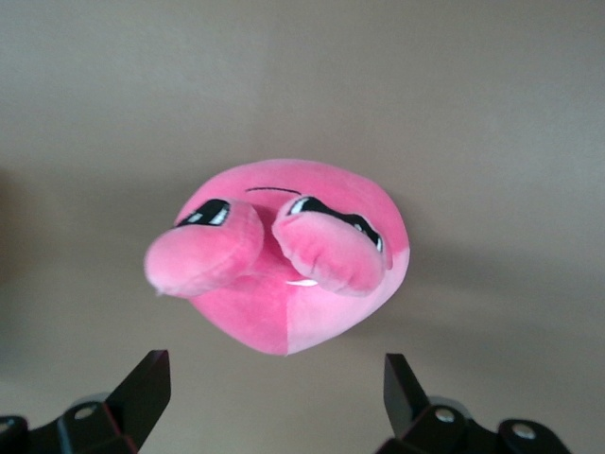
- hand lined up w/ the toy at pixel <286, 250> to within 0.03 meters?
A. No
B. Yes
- A
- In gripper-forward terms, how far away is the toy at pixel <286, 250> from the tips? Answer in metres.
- 0.013 meters
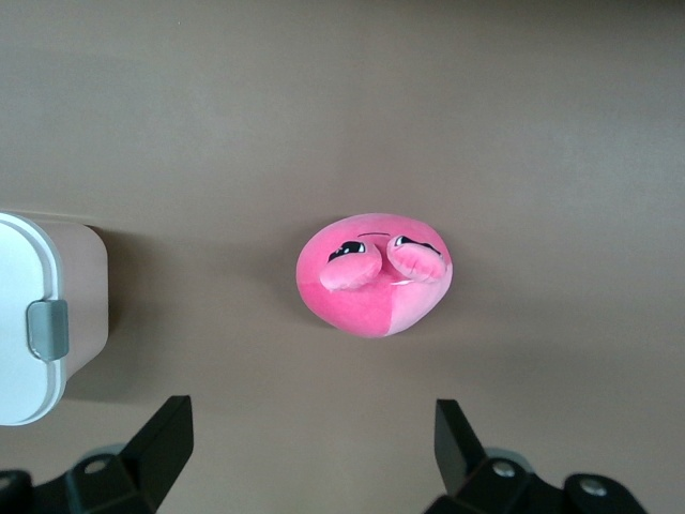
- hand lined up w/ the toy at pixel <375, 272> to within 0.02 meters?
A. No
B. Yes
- A
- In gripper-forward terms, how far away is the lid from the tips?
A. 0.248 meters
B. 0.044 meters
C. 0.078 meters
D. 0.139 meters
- A
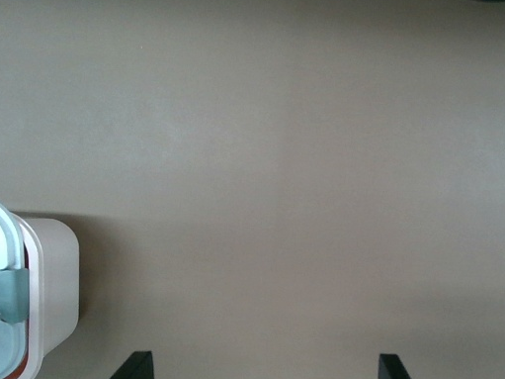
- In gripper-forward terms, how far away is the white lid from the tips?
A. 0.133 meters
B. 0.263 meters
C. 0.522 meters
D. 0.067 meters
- B
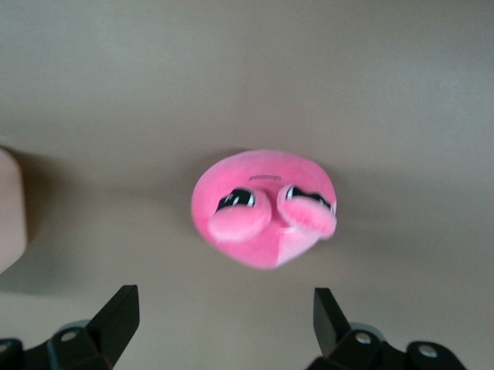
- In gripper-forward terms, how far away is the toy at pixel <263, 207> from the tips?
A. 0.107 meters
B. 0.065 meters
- A
